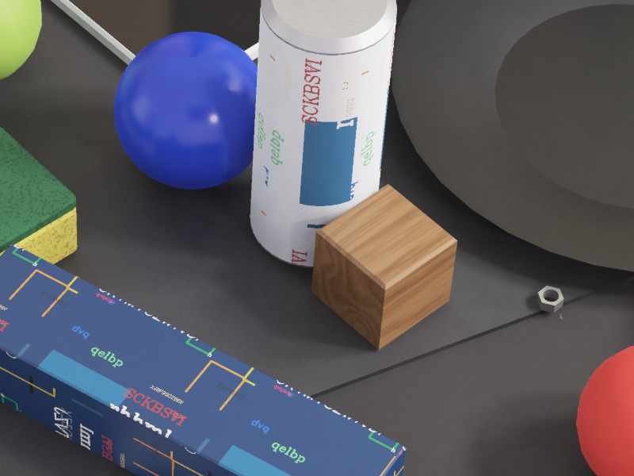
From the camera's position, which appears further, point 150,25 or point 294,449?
point 150,25

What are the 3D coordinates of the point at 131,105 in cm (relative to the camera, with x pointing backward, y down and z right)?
(-109.7, -5.5, -7.7)

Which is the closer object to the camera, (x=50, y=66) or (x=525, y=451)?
(x=525, y=451)

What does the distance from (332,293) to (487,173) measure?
3.81 inches

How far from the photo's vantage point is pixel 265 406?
1014 millimetres

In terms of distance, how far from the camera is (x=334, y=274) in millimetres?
1077

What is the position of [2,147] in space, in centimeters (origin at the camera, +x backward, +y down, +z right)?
(-110.0, -3.7, -13.1)

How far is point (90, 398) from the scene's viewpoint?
101.5 cm

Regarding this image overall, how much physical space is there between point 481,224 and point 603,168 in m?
0.063

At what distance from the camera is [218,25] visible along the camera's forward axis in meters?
1.191

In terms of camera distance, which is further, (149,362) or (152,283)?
(152,283)

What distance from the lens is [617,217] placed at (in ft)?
3.698

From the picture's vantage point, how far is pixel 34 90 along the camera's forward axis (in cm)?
117.0

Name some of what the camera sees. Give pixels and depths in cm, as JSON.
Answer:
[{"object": "block", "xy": [383, 266], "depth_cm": 105.9}, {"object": "nut", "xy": [552, 294], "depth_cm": 110.4}]

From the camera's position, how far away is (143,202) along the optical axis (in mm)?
1129

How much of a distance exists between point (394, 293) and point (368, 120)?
7.1 centimetres

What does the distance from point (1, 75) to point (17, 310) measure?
150 millimetres

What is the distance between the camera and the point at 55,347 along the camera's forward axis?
1028mm
